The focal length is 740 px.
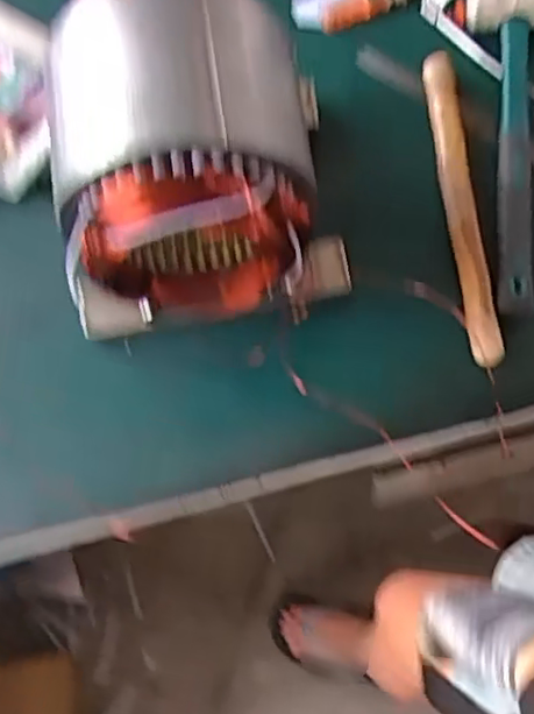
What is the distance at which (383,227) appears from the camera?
56.4 cm

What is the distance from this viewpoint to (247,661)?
1166 millimetres

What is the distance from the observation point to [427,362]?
534 millimetres

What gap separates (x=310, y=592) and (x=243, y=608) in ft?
0.37

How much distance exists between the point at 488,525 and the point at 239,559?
42.2cm

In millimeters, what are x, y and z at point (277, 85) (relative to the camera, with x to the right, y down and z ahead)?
(7, -153, 436)

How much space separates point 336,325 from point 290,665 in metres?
0.80

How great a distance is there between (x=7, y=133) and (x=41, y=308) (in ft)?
0.47

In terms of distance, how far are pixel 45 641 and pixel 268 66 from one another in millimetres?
1028

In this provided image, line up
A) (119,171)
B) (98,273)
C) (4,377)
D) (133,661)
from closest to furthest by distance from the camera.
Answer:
(119,171)
(98,273)
(4,377)
(133,661)

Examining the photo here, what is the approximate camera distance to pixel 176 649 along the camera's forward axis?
1.17 m

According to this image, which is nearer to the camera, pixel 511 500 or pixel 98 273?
pixel 98 273

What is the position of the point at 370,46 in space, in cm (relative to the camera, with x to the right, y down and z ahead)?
(8.4, -24.7, 61.1)

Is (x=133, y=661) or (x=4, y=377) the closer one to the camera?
(x=4, y=377)

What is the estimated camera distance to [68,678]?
3.677 ft

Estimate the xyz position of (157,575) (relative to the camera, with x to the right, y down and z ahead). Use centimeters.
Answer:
(-17.9, 36.0, 119.5)

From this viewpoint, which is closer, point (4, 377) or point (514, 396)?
point (514, 396)

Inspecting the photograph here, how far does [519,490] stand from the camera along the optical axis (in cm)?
117.0

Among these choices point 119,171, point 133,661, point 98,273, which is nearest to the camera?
point 119,171

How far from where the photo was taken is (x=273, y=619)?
3.824 ft

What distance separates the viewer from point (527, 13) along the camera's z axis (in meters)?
0.59

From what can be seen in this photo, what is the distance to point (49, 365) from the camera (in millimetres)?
572

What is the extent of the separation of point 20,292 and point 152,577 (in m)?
0.73
